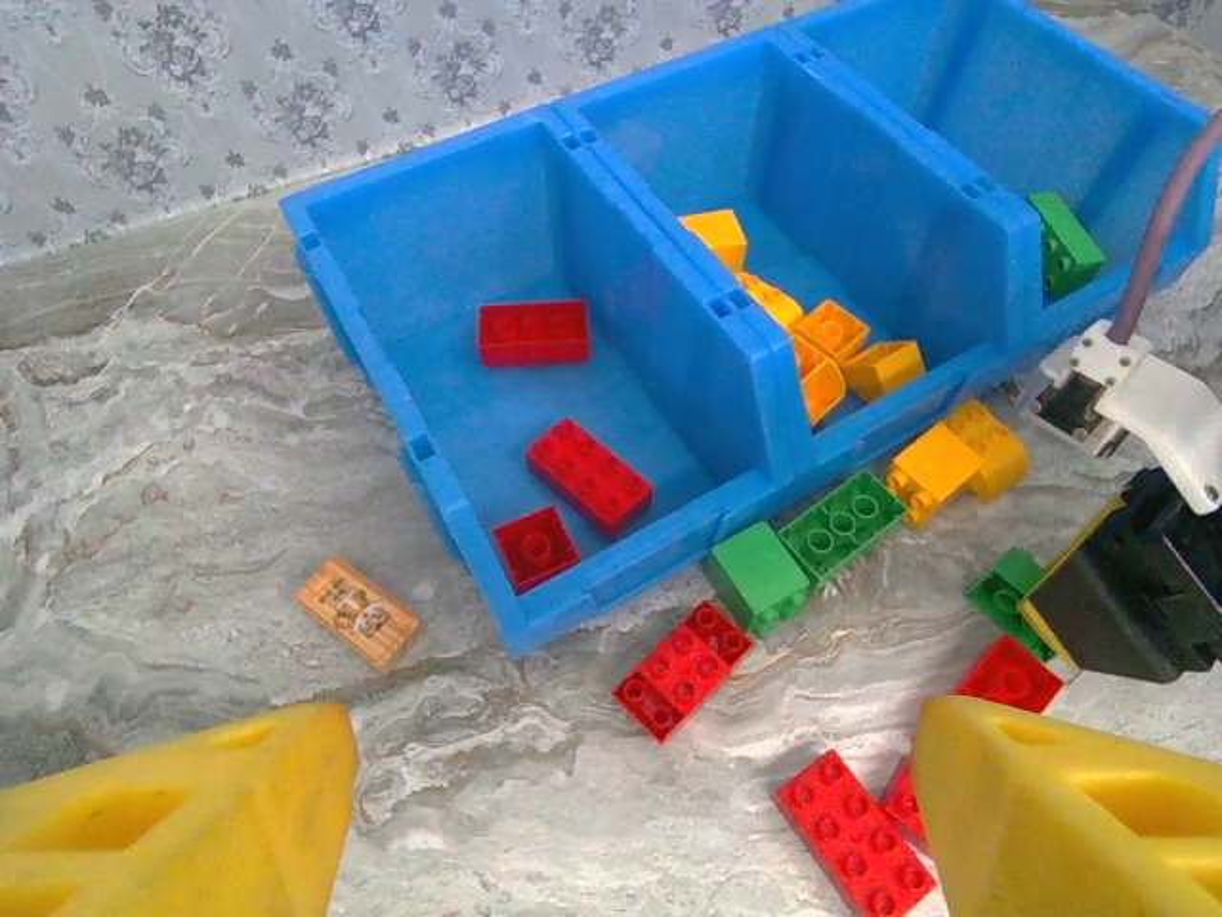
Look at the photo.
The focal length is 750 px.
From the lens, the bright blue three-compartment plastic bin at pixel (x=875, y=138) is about 405 millimetres away.
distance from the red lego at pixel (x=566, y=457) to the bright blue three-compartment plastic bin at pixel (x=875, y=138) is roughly 241 millimetres
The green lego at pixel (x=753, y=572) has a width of 38 millimetres.
